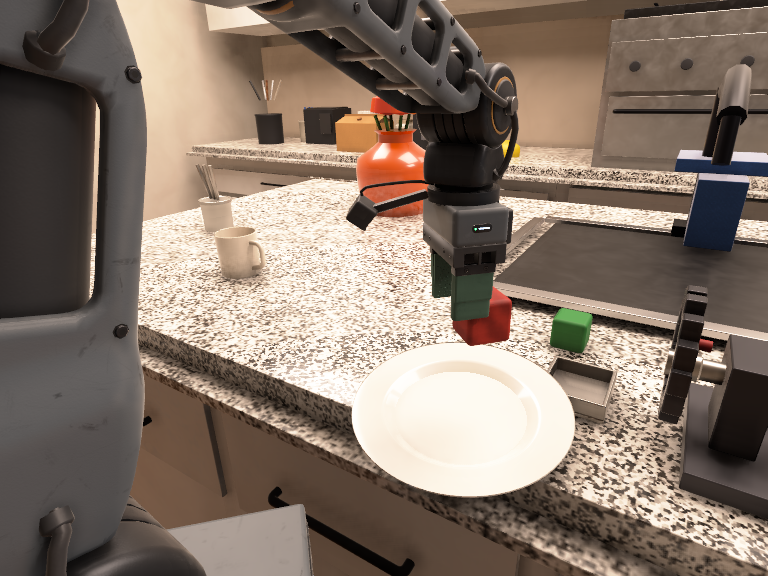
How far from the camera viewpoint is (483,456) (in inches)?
20.05

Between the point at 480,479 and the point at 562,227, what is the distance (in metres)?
0.960

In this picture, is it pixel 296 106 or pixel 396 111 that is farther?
pixel 296 106

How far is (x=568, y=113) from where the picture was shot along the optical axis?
2.938m

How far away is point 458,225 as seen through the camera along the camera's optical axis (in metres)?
0.417

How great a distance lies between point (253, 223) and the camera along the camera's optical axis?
1461mm

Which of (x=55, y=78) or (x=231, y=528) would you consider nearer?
(x=55, y=78)

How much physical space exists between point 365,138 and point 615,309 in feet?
8.136

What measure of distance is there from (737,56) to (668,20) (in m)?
0.308

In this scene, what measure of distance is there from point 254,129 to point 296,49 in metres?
0.893

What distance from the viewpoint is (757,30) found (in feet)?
5.973

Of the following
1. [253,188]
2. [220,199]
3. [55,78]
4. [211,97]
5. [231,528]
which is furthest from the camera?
[211,97]

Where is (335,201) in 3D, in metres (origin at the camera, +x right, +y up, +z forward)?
(-0.178, 0.317, 1.724)

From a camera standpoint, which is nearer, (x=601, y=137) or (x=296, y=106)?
(x=601, y=137)

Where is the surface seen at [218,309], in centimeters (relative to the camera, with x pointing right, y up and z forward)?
(-31.1, -4.0, 88.4)

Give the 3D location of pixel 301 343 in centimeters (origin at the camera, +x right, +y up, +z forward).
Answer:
(-13.3, -8.9, 75.7)

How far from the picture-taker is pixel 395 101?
38.1 cm

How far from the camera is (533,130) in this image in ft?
10.115

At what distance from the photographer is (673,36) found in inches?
77.24

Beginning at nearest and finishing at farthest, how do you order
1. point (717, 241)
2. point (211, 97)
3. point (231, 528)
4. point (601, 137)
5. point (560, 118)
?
point (231, 528)
point (717, 241)
point (601, 137)
point (560, 118)
point (211, 97)

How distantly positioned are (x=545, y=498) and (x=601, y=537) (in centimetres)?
6.0

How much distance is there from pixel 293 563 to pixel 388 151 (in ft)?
3.998

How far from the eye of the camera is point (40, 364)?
0.162 m
